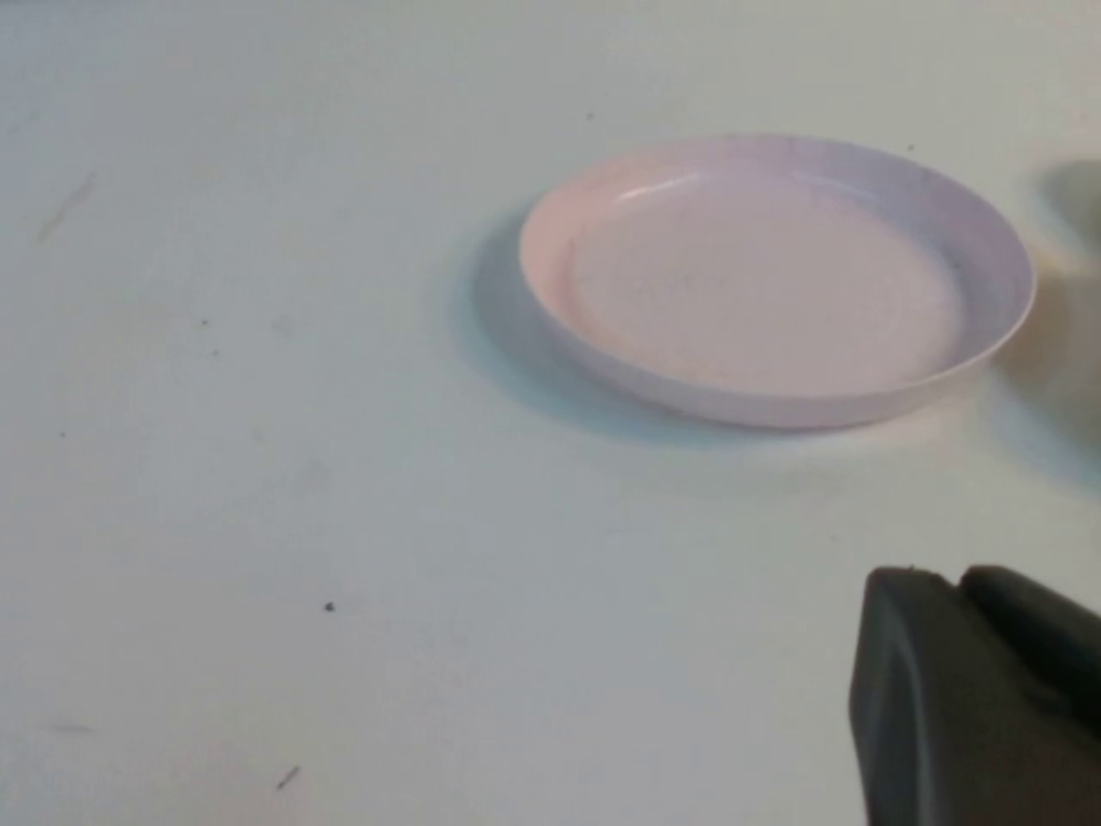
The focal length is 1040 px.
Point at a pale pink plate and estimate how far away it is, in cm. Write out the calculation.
Location: (744, 279)
Edge pixels: (528, 282), (1034, 282)
Apparent span = 1034 - 528 = 506 px
True span ≈ 17.7 cm
Distance from the camera = focal length × true span / apparent span = 1040 × 17.7 / 506 = 36.4 cm
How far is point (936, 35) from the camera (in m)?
0.60
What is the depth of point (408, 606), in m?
0.28
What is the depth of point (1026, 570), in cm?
28.5
